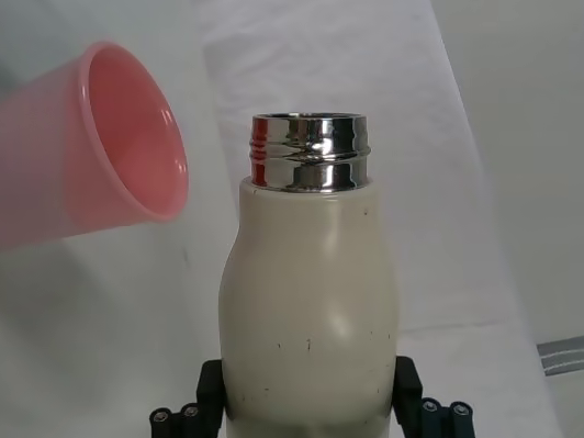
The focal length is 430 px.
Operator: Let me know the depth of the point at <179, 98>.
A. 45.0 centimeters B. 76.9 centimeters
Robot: A
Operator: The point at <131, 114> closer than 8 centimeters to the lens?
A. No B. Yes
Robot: A
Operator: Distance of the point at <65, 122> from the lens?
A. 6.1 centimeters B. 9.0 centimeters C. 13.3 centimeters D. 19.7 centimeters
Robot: C
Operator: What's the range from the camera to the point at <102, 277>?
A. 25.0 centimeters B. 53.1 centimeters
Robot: A
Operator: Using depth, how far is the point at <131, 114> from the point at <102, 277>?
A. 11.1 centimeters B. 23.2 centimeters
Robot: A
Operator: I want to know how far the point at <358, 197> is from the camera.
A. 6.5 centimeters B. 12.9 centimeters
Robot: B
